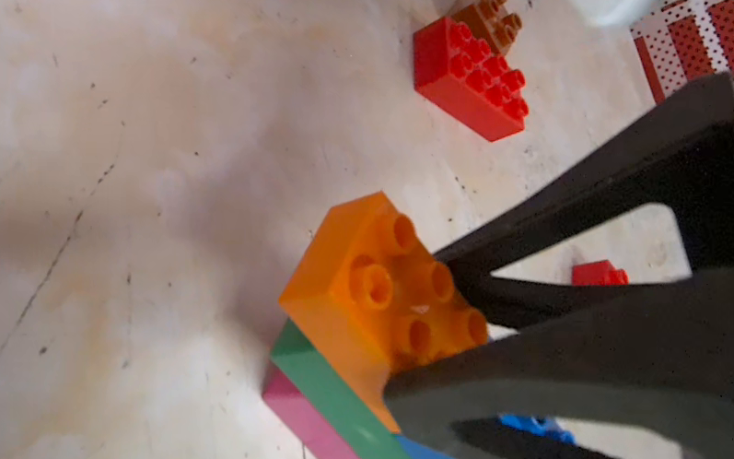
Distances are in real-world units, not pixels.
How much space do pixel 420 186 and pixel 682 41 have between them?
0.475 meters

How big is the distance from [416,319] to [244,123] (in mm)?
91

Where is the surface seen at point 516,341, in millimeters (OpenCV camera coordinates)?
(27, 20, 131)

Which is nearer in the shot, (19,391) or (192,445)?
(19,391)

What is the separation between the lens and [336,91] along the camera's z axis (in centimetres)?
25.0

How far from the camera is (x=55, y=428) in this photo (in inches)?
5.46

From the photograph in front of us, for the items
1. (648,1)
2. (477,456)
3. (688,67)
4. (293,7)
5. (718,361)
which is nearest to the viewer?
(648,1)

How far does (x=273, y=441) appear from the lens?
189mm

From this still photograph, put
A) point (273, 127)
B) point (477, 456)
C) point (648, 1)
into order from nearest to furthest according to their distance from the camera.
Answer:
1. point (648, 1)
2. point (477, 456)
3. point (273, 127)

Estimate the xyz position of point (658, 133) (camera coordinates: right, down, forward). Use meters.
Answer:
(0.060, -0.020, 0.144)

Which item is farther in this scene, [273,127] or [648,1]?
[273,127]

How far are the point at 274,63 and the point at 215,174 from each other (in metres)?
0.055

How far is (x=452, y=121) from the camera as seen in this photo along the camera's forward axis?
315 millimetres

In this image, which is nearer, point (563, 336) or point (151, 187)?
point (563, 336)

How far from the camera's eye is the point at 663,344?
111 millimetres

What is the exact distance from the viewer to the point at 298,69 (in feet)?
0.770

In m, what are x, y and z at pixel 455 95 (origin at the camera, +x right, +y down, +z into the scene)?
(0.039, -0.060, 0.299)

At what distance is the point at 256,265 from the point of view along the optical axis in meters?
0.197

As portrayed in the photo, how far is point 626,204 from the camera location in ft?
0.482

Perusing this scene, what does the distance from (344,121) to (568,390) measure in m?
0.153

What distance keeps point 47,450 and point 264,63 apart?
5.47 inches

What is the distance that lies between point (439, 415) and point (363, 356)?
2.1cm

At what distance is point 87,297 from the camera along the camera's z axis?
0.494 ft
